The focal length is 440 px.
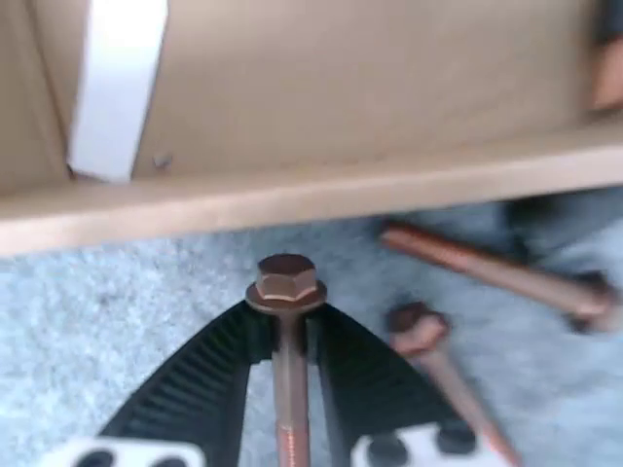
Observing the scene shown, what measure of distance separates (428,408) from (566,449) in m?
0.10

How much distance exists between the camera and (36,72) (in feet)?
0.39

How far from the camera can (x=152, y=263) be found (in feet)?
0.45

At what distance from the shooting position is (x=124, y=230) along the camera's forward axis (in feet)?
0.22

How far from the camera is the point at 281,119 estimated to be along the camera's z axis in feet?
0.42

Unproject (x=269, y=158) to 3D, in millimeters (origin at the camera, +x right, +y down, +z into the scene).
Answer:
(-12, -22, 130)

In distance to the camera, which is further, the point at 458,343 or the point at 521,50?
the point at 458,343

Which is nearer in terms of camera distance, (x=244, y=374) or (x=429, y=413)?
(x=429, y=413)

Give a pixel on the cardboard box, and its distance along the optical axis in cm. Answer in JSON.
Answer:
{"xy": [291, 198], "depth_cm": 6.6}

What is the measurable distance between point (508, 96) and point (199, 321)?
115 mm

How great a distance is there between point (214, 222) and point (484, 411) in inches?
4.93

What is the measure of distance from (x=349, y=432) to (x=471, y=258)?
0.07m

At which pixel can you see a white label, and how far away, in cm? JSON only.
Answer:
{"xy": [117, 87], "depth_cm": 12.4}

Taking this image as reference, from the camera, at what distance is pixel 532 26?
0.12m

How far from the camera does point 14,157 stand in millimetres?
105

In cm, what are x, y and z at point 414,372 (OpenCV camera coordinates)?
(2.2, 2.9, 9.3)

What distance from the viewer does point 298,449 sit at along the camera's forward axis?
124 millimetres

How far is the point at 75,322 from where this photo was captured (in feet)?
0.46

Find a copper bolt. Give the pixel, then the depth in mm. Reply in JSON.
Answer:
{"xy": [285, 285], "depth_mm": 108}

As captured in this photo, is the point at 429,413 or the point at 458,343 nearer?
the point at 429,413
